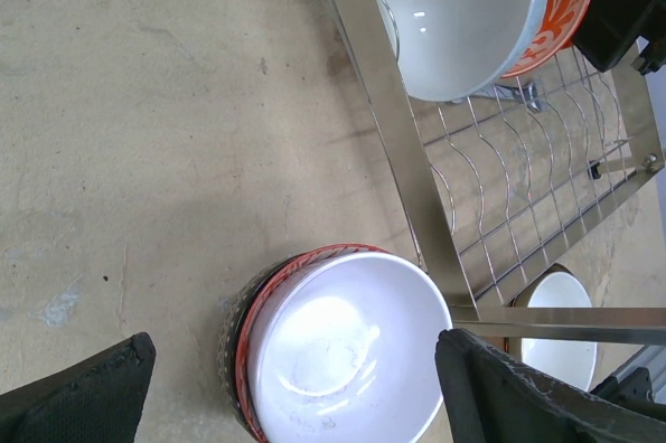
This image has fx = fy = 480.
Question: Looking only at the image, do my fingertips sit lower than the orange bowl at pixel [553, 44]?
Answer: yes

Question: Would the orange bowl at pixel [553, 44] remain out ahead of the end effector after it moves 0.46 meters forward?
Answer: no

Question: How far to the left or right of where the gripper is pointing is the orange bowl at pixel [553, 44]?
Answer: right 16.1 centimeters

